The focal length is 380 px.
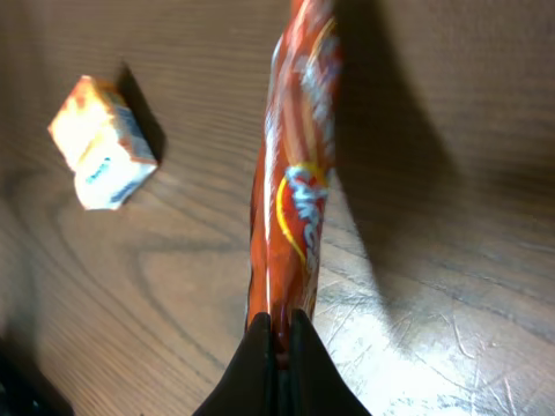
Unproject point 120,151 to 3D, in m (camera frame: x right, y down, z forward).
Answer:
(-0.093, -0.033, 0.223)

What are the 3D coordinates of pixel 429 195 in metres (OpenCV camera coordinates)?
(0.062, -0.005, 0.152)

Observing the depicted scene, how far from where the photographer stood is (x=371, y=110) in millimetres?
163

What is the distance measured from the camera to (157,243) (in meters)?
0.245

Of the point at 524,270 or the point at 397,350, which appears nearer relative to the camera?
the point at 524,270

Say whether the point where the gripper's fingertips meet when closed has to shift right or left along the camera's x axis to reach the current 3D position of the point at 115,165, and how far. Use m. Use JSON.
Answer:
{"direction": "left", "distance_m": 0.097}

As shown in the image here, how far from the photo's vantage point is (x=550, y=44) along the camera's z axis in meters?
0.128

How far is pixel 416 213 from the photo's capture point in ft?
0.509

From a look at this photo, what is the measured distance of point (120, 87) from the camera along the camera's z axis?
10.15 inches

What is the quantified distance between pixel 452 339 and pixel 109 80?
10.40 inches

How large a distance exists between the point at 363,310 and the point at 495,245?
6.1 cm

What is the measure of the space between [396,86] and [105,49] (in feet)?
0.698

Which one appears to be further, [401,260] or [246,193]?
[246,193]

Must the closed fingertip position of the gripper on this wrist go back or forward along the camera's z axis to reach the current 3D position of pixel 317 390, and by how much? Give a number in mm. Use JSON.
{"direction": "back", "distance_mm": 35}

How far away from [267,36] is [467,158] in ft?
0.373

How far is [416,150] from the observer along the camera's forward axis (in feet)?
0.505

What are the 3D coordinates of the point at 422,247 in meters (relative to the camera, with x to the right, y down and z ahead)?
(0.060, 0.016, 0.154)

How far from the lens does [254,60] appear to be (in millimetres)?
195

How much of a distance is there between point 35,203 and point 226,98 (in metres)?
0.236

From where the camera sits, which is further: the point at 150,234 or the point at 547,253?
the point at 150,234

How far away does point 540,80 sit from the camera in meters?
0.130

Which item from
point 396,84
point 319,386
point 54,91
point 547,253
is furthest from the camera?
point 54,91

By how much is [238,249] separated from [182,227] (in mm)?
46

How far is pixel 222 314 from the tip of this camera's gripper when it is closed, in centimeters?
12.9

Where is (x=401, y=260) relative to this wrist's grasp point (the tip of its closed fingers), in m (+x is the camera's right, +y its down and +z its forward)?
(0.053, -0.012, 0.064)

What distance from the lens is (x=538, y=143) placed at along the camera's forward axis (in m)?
0.131

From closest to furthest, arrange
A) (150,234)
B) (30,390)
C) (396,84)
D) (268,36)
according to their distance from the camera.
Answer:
(396,84) < (268,36) < (150,234) < (30,390)
